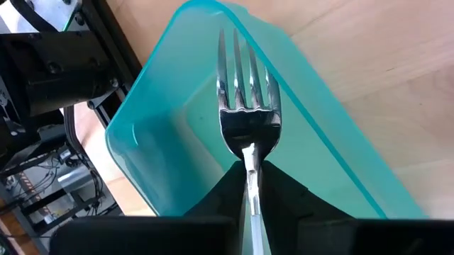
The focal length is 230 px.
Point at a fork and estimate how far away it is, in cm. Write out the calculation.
Location: (251, 124)
Edges: (226, 142), (279, 138)
Span in pixels = √((279 - 226)² + (142 - 138)²) = 53 px
Real span ≈ 2.3 cm
Distance from the camera = focal length × real span / span in pixels = 230 × 2.3 / 53 = 10.0 cm
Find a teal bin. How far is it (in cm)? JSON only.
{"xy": [174, 159], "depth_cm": 18.4}
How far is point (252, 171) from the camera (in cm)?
9.8
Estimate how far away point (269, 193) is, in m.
0.08
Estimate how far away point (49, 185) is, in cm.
227.2
